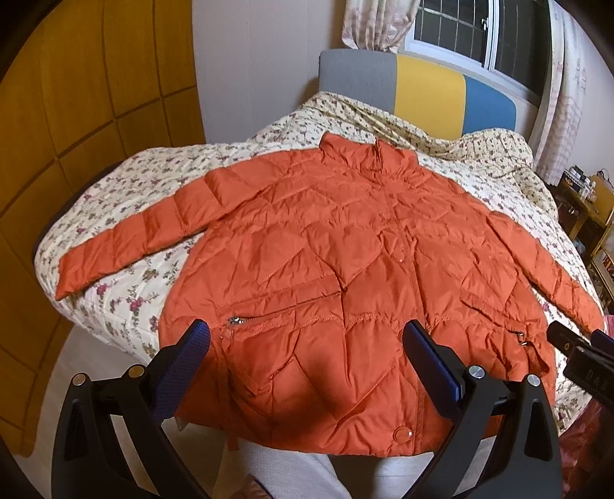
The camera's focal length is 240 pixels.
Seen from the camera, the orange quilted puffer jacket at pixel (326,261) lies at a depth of 28.1 centimetres.
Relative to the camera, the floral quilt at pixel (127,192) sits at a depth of 48.3 centimetres.
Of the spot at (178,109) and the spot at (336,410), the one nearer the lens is the spot at (336,410).
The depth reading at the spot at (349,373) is 19.8 centimetres.
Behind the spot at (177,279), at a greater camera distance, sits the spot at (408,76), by 56.6 centimetres.
